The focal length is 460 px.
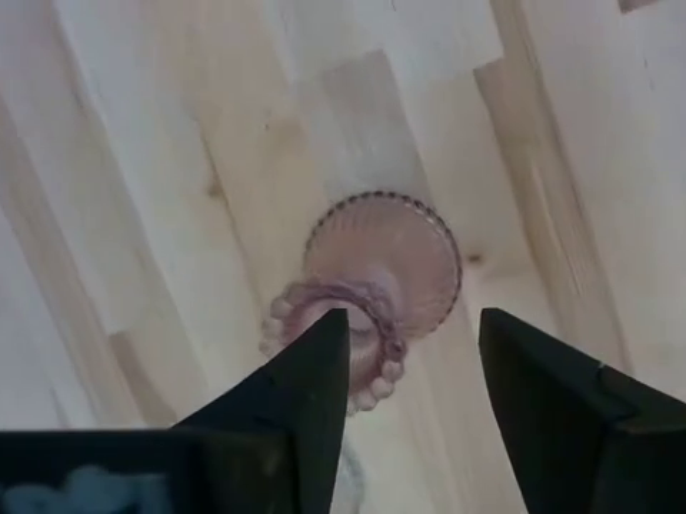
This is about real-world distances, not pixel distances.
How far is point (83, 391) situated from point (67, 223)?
0.288 ft

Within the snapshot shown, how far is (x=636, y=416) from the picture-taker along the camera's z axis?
2.26 inches

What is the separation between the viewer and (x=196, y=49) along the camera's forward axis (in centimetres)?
20.3

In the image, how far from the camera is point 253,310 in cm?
21.9

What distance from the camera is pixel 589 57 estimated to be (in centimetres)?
16.6

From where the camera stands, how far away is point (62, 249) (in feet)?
0.782

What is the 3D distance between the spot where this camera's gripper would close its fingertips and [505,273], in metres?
0.094

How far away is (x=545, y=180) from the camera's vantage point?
0.584ft

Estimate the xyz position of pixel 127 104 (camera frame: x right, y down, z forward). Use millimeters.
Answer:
(-95, -68, 216)

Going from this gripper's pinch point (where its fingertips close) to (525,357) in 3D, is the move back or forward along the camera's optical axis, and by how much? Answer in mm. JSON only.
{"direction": "back", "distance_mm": 29}

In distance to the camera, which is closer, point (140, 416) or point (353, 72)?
point (353, 72)

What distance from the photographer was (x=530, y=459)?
7.9cm

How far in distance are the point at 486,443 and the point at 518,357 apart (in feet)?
0.468

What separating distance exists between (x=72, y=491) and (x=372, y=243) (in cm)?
15.6

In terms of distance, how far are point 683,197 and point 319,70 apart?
0.496 ft

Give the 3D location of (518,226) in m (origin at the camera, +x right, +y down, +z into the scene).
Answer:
(0.071, -0.012, 0.184)

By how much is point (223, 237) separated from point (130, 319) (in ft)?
0.217

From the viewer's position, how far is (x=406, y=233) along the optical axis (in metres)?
0.187

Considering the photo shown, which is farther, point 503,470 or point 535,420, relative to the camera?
point 503,470

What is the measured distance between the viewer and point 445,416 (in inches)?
8.13

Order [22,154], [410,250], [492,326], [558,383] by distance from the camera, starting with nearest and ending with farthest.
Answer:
1. [558,383]
2. [492,326]
3. [410,250]
4. [22,154]

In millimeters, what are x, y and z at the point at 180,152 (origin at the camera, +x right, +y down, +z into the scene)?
(-72, -47, 214)

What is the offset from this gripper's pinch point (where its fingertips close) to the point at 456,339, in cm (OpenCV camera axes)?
(3.0, 1.7, 9.1)

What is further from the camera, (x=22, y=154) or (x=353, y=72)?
(x=22, y=154)

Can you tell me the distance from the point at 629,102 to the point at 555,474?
0.497 feet

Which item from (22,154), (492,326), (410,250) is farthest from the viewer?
(22,154)

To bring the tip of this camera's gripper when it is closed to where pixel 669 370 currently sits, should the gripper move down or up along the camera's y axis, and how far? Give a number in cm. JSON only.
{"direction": "down", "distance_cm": 2.8}
